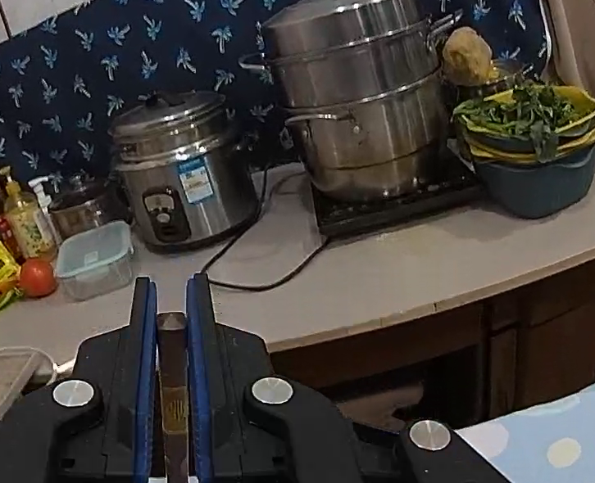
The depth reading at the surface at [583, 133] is 25.1 inches.
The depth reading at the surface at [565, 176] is 26.3 inches.
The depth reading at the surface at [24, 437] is 2.5 inches.
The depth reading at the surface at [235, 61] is 41.1 inches.
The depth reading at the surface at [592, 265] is 29.9 inches.
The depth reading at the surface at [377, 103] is 28.8 inches.
